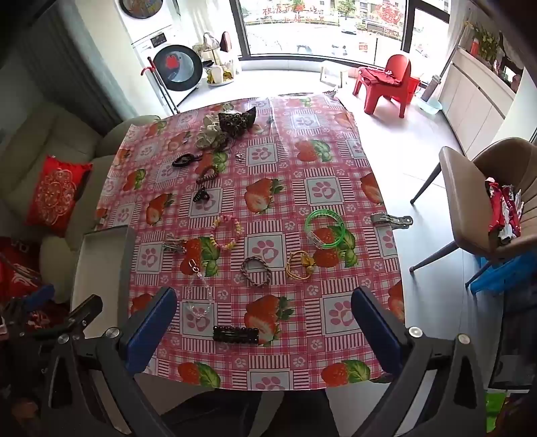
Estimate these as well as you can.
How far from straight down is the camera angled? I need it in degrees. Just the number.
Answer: 29
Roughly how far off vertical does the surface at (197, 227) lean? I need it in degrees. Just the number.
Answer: 90
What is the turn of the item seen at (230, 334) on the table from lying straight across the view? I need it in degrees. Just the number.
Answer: 1
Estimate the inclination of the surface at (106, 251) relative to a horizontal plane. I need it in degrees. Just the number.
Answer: 1
